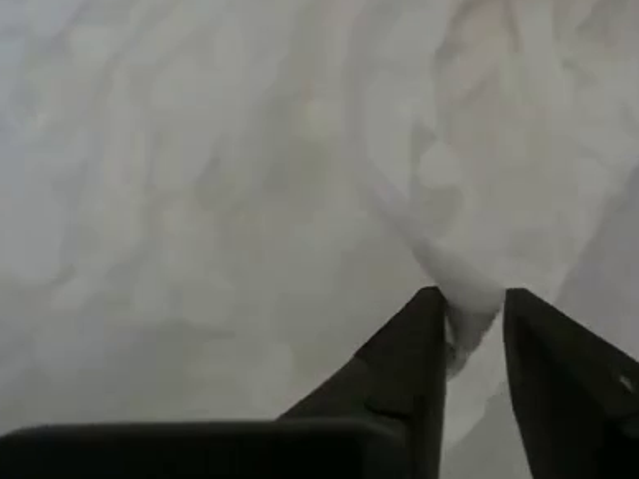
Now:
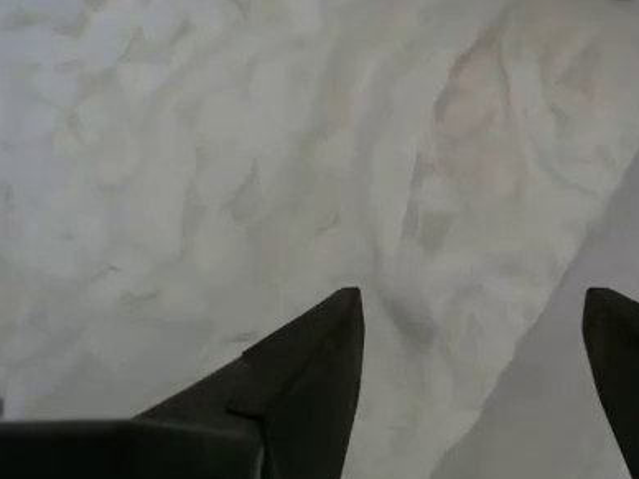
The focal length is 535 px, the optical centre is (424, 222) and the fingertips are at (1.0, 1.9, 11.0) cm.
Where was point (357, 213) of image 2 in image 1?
[353, 189]
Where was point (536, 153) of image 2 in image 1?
[551, 116]
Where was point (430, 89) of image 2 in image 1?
[427, 43]
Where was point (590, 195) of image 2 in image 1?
[611, 163]
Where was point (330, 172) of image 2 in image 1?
[316, 139]
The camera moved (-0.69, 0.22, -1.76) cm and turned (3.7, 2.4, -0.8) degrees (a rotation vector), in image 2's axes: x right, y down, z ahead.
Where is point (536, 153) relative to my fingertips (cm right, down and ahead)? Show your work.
Same point in image 1: (551, 116)
Lens distortion: small
Corrected for the turn = (551, 116) rotated by (-3.7, -2.4, 0.8) degrees = (528, 154)
Disparity in x = 528 - 536 = -8 px, too small to triangulate
Depth ~ 18.1 cm
Right of the camera = (x - centre x) * depth / focal length = (536 - 424) * 18.1 / 535 = 3.8 cm
Down from the camera = (y - centre y) * depth / focal length = (153 - 222) * 18.1 / 535 = -2.3 cm
Offset = (right, down, depth) - fingertips = (3.8, -2.3, 18.1) - (1.0, 1.9, 11.0) = (2.8, -4.2, 7.1) cm
Between the fingers? no
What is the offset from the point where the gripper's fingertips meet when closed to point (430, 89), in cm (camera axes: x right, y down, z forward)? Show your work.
Same point in image 1: (427, 43)
Lens distortion: small
Corrected for the turn = (427, 43) rotated by (-3.7, -2.4, 0.8) degrees = (407, 80)
Disparity in x = 407 - 430 = -23 px
Pixels from centre = 407 - 424 = -17 px
Depth = (focal length * move right - pixels from centre * move ahead) / disparity = (535 * (-0.69) - (-17) * (-1.76)) / (-23) = (-369.15 - 29.92) / (-23) = -399.07 / (-23) = 17.4 cm
Right of the camera = (x - centre x) * depth / focal length = (430 - 424) * 17.4 / 535 = 0.2 cm
Down from the camera = (y - centre y) * depth / focal length = (89 - 222) * 17.4 / 535 = -4.3 cm
Offset = (right, down, depth) - fingertips = (0.2, -4.3, 17.4) - (1.0, 1.9, 11.0) = (-0.8, -6.2, 6.4) cm
Between the fingers? no
